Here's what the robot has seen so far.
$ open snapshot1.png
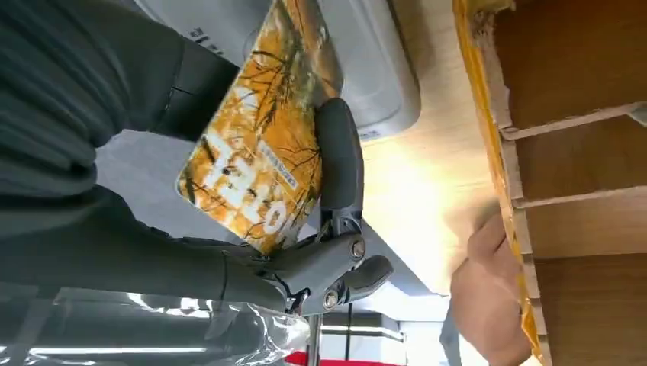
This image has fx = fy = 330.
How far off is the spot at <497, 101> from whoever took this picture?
roughly 8.9 centimetres
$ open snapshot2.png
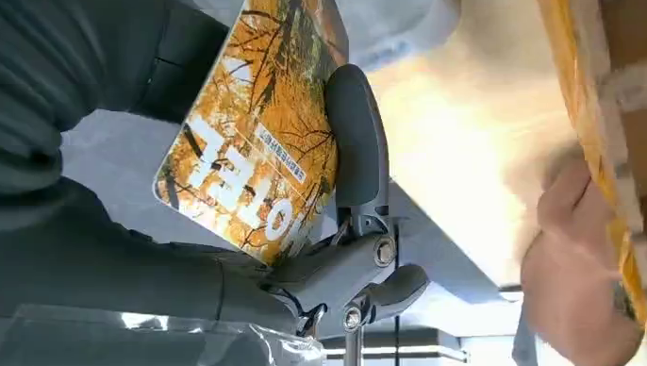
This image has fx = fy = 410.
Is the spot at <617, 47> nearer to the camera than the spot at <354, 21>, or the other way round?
the spot at <617, 47>
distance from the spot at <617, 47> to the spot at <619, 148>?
roughly 2.5 centimetres
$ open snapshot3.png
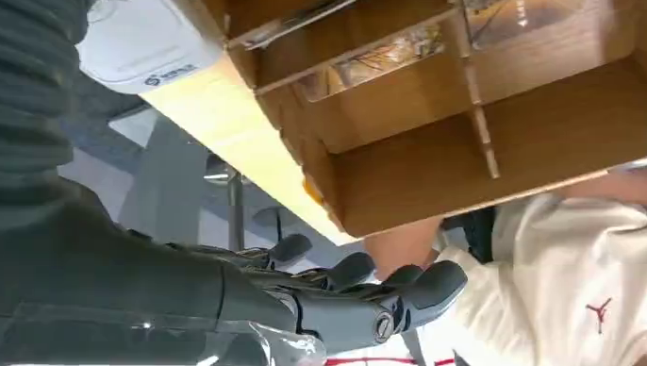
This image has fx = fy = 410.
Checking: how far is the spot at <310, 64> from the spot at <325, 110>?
roughly 7.7 centimetres
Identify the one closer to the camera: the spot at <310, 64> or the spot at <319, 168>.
the spot at <310, 64>
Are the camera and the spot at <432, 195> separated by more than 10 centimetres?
yes
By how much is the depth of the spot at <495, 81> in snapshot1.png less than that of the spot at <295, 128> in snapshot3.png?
15.5 centimetres
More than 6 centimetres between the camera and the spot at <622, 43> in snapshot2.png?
yes
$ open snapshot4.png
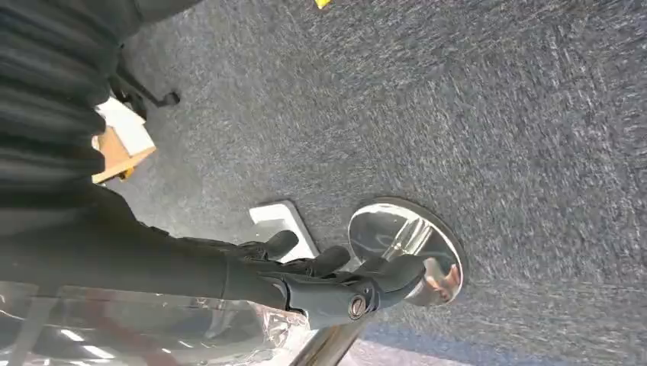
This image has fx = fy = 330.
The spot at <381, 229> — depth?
roughly 86.2 centimetres
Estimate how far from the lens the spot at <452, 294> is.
roughly 81.5 centimetres
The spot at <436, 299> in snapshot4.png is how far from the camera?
roughly 86.1 centimetres
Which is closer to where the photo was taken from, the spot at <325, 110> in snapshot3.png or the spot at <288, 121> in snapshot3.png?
the spot at <288, 121> in snapshot3.png
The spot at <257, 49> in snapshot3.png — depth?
roughly 21.1 centimetres
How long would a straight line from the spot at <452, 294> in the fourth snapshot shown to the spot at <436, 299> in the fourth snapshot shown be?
roughly 6.0 centimetres
